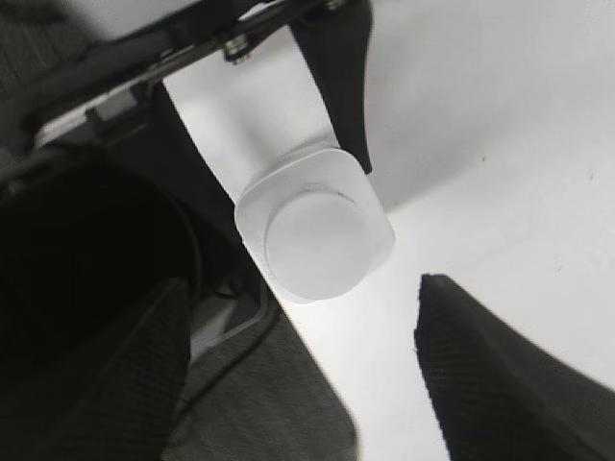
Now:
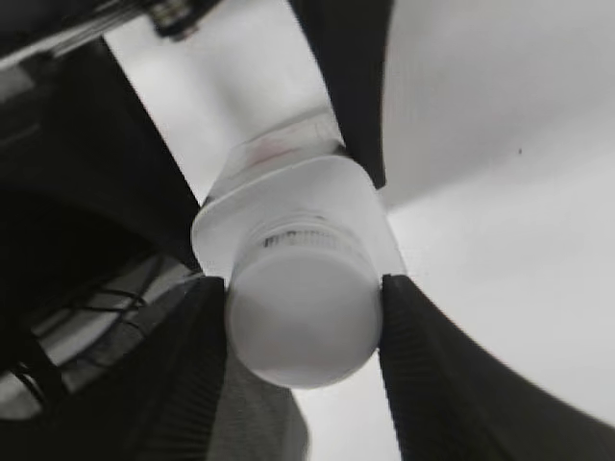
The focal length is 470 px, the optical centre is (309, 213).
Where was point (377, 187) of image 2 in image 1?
[366, 172]
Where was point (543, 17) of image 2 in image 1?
[486, 56]
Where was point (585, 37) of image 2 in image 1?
[521, 68]
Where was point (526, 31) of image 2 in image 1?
[474, 67]
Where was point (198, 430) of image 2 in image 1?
on the gripper
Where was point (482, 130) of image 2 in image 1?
[451, 144]
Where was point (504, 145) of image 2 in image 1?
[470, 155]
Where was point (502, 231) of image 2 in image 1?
[478, 226]
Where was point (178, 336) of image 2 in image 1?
on the gripper
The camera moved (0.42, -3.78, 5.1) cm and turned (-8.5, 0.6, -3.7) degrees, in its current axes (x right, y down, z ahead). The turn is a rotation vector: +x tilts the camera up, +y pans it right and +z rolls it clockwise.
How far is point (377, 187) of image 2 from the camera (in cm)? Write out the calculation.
Match in image 1: (366, 172)
Lens distortion: small
Without the rotation = (366, 172) rotated by (8.5, -0.6, 3.7) degrees = (367, 104)
Disparity in y = 104 − 187 = -83 px
Pixels from centre = 104 − 213 = -109 px
Depth = (focal length × move down − pixels from centre × move ahead) / disparity = (470 × (-3.78) − (-109) × 5.1) / (-83) = (-1776.6 − (-555.9)) / (-83) = -1220.7 / (-83) = 14.7 cm
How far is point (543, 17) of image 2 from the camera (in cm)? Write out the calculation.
Match in image 1: (486, 56)
Lens distortion: small
Without the rotation = (486, 56) rotated by (8.5, -0.6, 3.7) degrees = (504, -13)
Disparity in x = 504 − 543 = -39 px
Pixels from centre = 504 − 309 = 195 px
Depth = (focal length × move right − pixels from centre × move ahead) / disparity = (470 × 0.42 − 195 × 5.1) / (-39) = (197.4 − 994.5) / (-39) = -797.1 / (-39) = 20.4 cm
